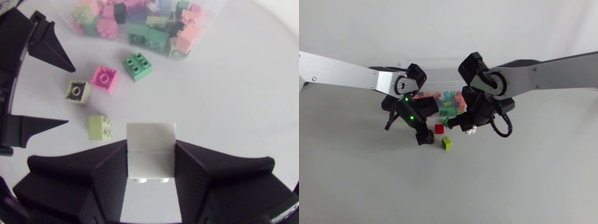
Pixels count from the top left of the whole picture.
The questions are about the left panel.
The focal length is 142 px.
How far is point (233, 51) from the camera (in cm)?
23.3
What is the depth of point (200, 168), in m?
0.048
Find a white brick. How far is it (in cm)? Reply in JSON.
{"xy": [151, 155], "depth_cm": 8.4}
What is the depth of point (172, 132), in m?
0.088
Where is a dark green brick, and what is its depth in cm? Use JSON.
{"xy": [138, 66], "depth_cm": 19.7}
